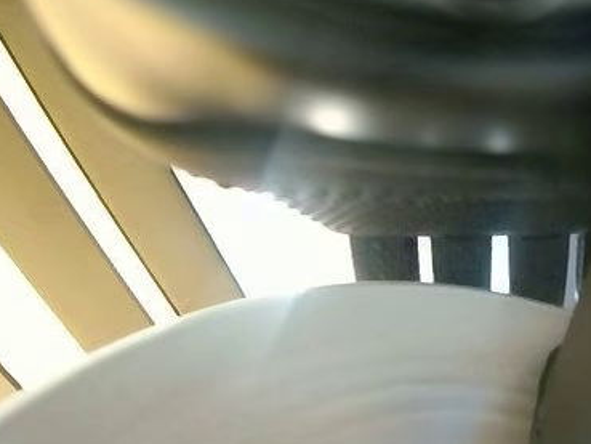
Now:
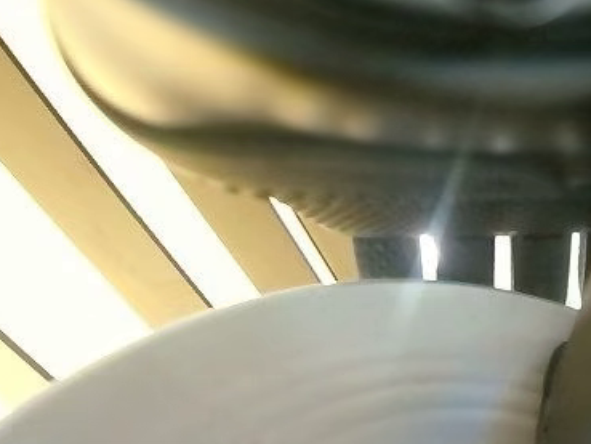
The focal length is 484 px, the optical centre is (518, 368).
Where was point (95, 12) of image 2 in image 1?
on the gripper
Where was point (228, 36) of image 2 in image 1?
on the gripper
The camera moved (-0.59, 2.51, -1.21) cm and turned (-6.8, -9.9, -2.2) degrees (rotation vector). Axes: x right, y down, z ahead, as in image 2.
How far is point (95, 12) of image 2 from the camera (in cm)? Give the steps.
Same point in image 1: it moves with the camera, so can't triangulate
Depth ≈ 4.7 cm
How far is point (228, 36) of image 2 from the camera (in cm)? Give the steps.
Same point in image 1: it moves with the camera, so can't triangulate
Depth ≈ 4.8 cm
